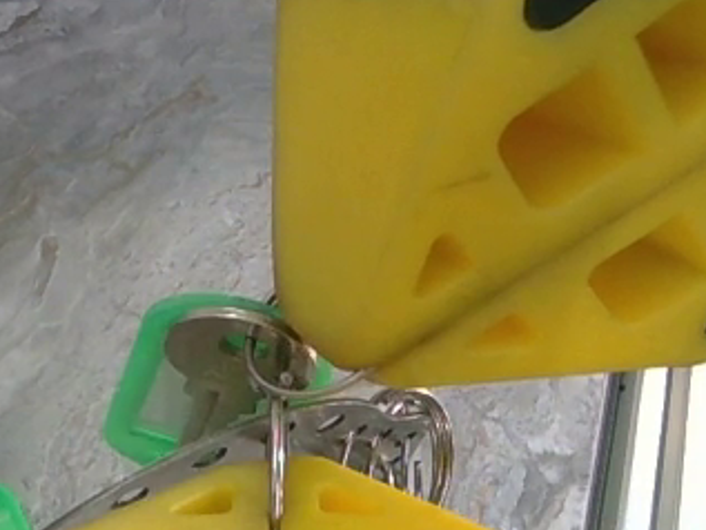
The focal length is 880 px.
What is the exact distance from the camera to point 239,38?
0.38 m

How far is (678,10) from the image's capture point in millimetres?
70

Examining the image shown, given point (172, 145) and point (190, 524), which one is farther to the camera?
point (172, 145)

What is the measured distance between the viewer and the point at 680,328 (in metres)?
0.09

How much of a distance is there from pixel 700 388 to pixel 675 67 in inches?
11.77

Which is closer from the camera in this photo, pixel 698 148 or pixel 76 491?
pixel 698 148

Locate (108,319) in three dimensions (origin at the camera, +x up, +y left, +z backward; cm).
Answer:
(-1.8, 8.1, -28.4)

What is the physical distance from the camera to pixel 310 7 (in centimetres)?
7.5

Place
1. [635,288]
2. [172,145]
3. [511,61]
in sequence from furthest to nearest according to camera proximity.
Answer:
[172,145]
[635,288]
[511,61]

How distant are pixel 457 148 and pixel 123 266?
24.7 centimetres

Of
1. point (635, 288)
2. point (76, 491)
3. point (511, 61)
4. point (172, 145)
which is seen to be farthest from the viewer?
point (172, 145)

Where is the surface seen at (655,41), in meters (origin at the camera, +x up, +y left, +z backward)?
(0.019, -0.025, -0.074)

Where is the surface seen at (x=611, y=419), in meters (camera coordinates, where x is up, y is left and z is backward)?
(-0.054, -0.090, -0.327)

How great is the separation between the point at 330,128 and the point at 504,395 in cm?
25.5

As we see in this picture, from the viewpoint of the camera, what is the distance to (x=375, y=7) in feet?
0.22

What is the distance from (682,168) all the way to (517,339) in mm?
21

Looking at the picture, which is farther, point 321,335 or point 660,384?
point 660,384

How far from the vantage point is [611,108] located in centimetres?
7.1

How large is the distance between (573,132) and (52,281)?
0.791 ft

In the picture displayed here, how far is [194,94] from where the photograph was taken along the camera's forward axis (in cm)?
35.3

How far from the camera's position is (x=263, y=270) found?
1.036ft

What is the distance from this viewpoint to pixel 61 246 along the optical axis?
0.964 ft
